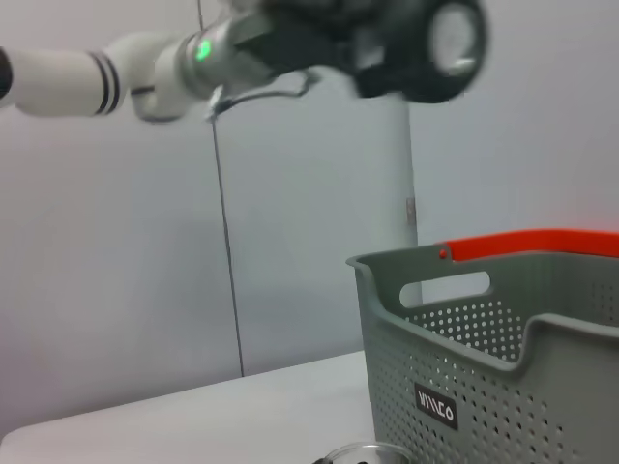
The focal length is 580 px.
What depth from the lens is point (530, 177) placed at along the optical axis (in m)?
0.702

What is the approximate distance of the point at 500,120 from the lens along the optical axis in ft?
2.419

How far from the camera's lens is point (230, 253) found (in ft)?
2.826

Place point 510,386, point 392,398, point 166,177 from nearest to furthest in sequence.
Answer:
point 510,386 < point 392,398 < point 166,177

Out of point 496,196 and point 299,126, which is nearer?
point 496,196

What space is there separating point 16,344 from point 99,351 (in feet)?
0.336

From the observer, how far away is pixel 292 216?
88.6 cm

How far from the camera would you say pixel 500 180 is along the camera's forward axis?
74.7 cm

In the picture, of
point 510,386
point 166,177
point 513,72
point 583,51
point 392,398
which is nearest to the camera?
point 510,386

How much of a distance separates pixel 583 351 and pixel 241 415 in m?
0.489

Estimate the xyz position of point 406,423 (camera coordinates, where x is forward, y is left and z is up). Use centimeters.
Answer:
(48.9, -7.6, -15.8)

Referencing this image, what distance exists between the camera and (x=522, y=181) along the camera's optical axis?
0.714 m

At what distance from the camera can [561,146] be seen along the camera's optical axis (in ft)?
2.150

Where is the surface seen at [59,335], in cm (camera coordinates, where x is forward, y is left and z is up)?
(79.6, 34.4, -13.8)

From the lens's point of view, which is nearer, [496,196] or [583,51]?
[583,51]

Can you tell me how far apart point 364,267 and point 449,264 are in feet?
0.484

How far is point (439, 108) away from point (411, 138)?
0.263 ft

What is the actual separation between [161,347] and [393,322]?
47.4cm

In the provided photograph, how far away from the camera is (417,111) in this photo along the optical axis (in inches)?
35.01

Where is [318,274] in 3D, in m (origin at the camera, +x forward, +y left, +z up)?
(0.907, -0.005, -0.063)

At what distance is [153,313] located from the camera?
2.732ft

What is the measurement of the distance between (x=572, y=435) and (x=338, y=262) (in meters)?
0.611
